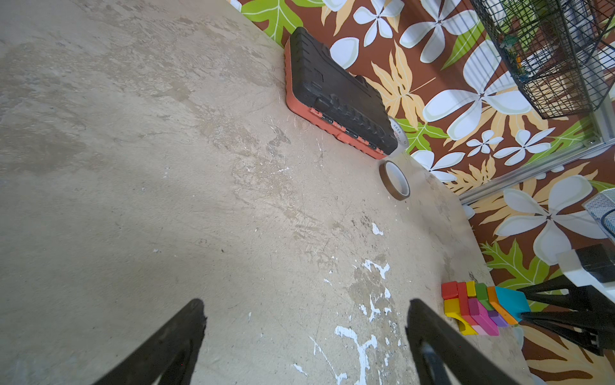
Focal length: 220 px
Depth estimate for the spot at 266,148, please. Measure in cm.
30.5
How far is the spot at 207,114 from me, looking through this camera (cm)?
26.7
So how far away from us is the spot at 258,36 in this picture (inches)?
16.9
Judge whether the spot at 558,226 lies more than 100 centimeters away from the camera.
No
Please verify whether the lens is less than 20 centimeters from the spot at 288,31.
No
